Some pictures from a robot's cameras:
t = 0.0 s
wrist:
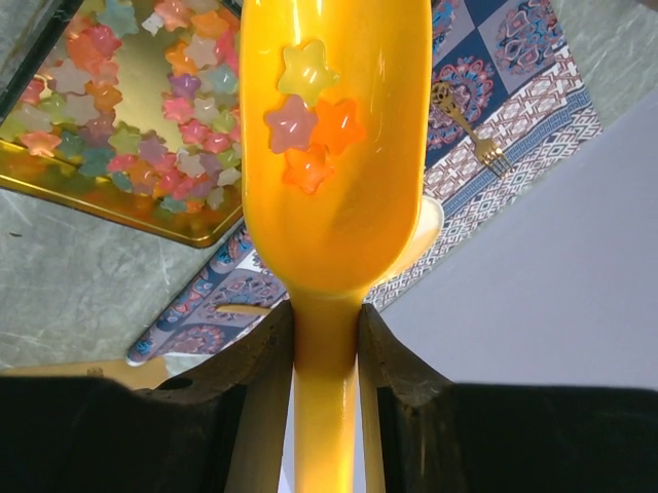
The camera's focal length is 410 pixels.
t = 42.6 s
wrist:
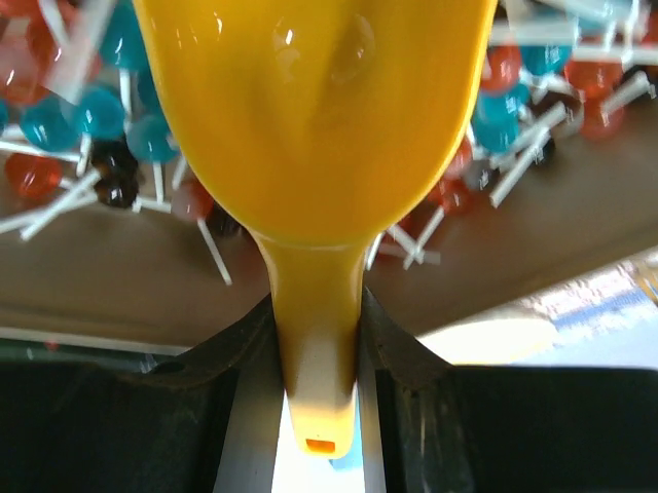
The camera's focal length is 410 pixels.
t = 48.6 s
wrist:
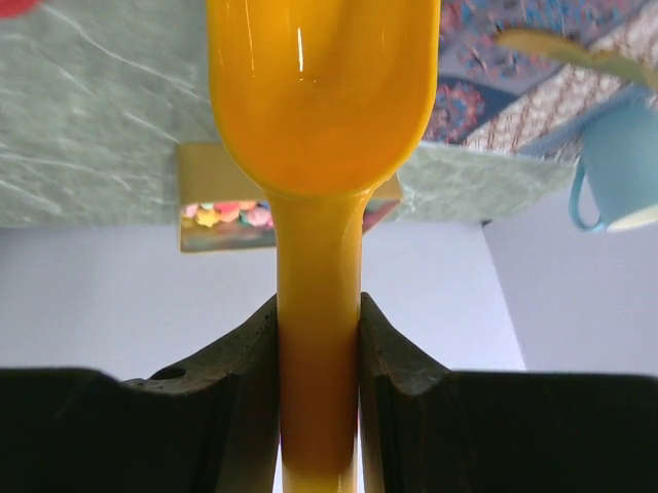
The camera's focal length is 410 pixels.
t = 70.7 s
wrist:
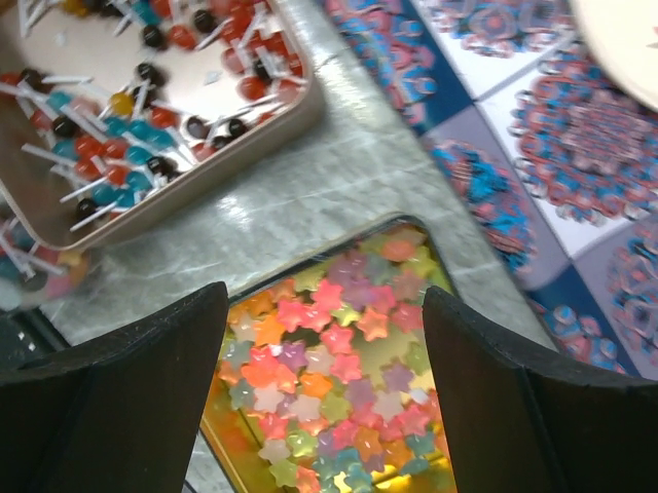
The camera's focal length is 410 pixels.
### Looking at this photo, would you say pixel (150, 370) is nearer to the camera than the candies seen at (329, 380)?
Yes

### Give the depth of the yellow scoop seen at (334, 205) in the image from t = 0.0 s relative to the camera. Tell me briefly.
The depth is 12.6 cm.

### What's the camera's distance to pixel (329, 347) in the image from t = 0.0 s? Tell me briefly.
Around 12.6 cm.

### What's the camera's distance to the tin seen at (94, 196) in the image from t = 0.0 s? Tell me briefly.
Maybe 29.8 cm.

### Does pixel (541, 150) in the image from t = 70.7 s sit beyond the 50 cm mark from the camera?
No

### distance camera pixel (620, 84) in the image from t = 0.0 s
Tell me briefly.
Roughly 52.3 cm.

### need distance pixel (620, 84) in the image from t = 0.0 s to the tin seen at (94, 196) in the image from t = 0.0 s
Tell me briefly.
Approximately 62.1 cm.

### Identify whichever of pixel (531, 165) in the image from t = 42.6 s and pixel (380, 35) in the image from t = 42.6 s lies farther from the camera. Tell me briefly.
I'd go with pixel (531, 165) in the image from t = 42.6 s.

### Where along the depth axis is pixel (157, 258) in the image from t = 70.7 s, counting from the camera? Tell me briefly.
It's roughly 28.3 cm from the lens.

